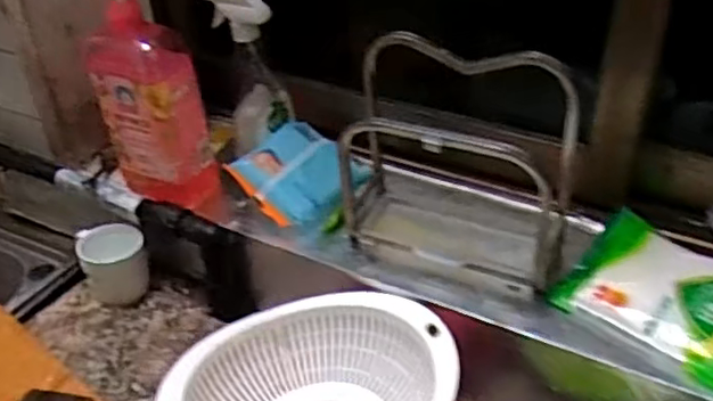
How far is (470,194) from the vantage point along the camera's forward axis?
2.726ft

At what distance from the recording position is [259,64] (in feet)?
2.659

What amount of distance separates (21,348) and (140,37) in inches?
15.01

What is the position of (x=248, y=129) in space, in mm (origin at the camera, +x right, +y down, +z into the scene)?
(-127, -84, 829)

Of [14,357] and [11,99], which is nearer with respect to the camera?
[14,357]

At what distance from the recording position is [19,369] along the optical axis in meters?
0.786

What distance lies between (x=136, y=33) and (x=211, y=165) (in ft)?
0.627

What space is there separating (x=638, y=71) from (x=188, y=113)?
0.478 m

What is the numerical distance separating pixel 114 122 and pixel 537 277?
1.645 feet

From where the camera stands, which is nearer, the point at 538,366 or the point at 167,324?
the point at 538,366

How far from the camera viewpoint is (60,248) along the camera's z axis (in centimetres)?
102.1

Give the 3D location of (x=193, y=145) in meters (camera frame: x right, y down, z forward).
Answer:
(-0.189, -0.064, 0.812)

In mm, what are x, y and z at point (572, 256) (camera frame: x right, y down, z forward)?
(228, 60, 743)

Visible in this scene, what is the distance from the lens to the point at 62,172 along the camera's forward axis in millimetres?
910

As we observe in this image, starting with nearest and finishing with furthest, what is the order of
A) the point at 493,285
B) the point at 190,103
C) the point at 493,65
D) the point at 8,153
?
1. the point at 493,65
2. the point at 493,285
3. the point at 190,103
4. the point at 8,153

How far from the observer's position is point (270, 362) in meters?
0.750

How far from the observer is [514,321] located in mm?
688

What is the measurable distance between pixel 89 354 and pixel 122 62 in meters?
0.343

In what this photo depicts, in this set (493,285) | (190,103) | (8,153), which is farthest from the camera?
(8,153)

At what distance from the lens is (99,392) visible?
2.557ft

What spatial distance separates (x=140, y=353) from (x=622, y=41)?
2.068ft

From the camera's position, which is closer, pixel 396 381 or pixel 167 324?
pixel 396 381

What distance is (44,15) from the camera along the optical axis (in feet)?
2.700
